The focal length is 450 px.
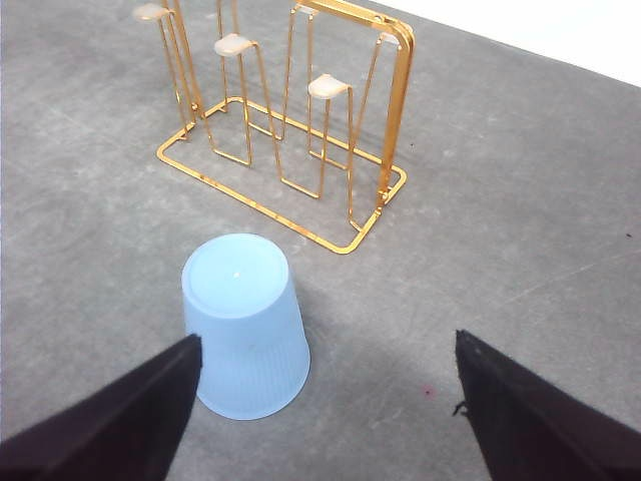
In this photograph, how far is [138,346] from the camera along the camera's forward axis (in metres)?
0.329

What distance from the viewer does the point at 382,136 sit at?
19.73 inches

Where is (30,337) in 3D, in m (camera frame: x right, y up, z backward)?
(-0.215, -0.071, -0.328)

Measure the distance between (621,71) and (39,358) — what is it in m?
0.718

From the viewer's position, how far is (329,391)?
1.033 ft

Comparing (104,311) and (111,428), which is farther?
(104,311)

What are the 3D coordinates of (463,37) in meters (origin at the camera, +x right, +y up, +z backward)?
(0.193, 0.290, -0.656)

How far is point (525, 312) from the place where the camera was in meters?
0.365

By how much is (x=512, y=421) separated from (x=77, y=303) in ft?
1.124

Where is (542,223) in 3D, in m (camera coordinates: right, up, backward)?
(0.201, 0.014, -0.428)

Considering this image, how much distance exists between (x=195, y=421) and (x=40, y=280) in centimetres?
17.6

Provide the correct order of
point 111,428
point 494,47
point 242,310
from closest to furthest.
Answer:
point 111,428, point 242,310, point 494,47

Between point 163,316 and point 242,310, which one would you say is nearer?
point 242,310

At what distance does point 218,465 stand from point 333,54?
51.2cm

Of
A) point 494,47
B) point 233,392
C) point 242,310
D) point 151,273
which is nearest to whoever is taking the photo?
point 242,310

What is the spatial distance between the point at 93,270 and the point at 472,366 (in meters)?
0.341

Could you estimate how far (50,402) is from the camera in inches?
11.80

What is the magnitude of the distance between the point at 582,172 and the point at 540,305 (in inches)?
7.44

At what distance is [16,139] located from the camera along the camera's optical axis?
0.464m

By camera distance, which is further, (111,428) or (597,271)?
(597,271)

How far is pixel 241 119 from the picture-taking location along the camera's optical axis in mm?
506

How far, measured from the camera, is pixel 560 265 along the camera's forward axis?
39.8 cm

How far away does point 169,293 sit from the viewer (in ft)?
1.176
